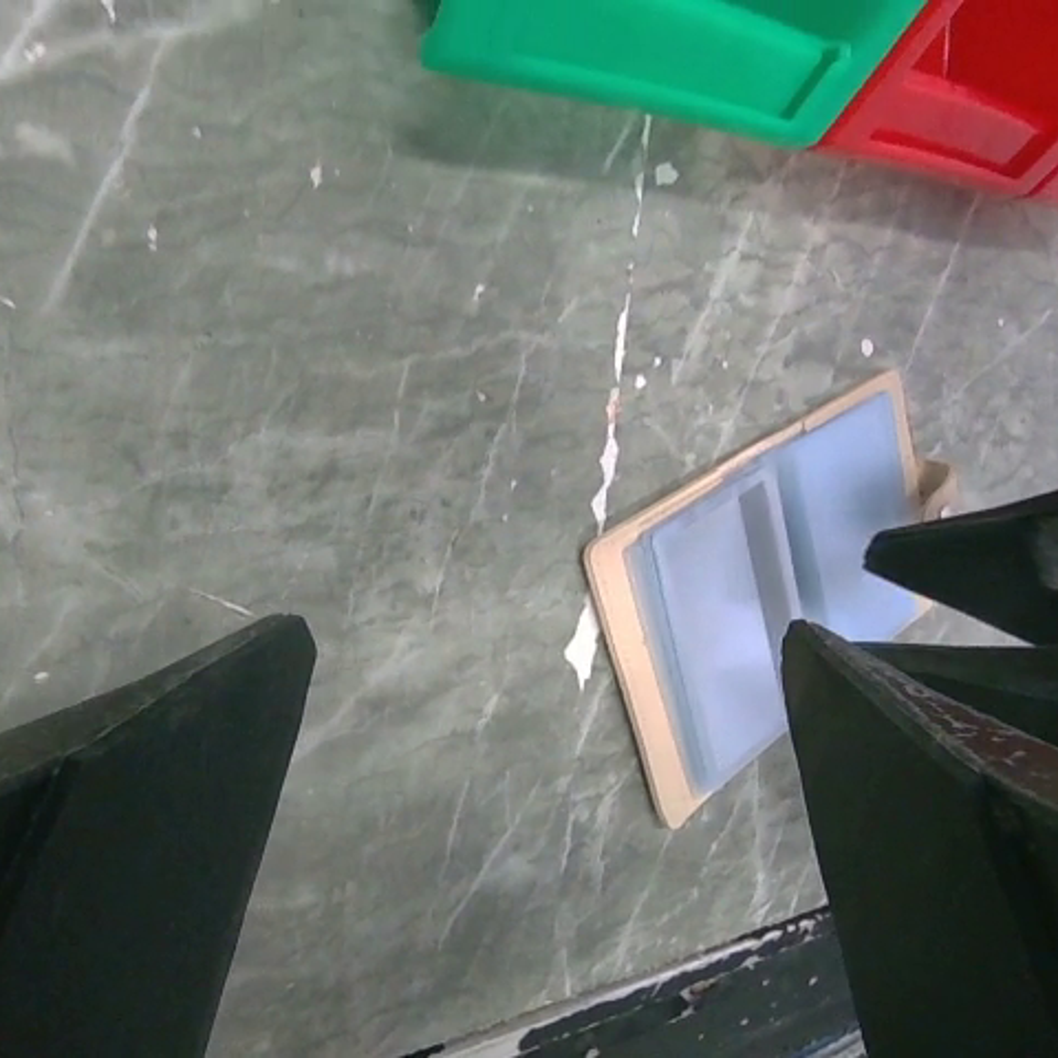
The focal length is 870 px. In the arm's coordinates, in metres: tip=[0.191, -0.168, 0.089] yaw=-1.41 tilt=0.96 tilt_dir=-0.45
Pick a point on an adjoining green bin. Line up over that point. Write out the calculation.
Adjoining green bin: at (768, 71)
Spot straight below the gripper: (377, 576)
Offset right in the image ~ 0.087 m
Offset up in the image ~ 0.125 m
Image right, in the arm's axes = (cos(yaw), sin(yaw)) = (cos(-1.41), sin(-1.41)) = (0.160, -0.987)
Image up, in the arm's axes = (-sin(yaw), cos(yaw)) = (0.987, 0.160)
Move = offset right * image right + offset up * image up = 0.087 * (0.160, -0.987) + 0.125 * (0.987, 0.160) = (0.137, -0.066) m
Goal = tip + move = (0.191, -0.168) + (0.137, -0.066) = (0.328, -0.234) m
Distance to move = sqrt(0.137**2 + (-0.066)**2) = 0.152 m
Lined up before moving (within 0.02 m)? 0.152 >= 0.02, so no
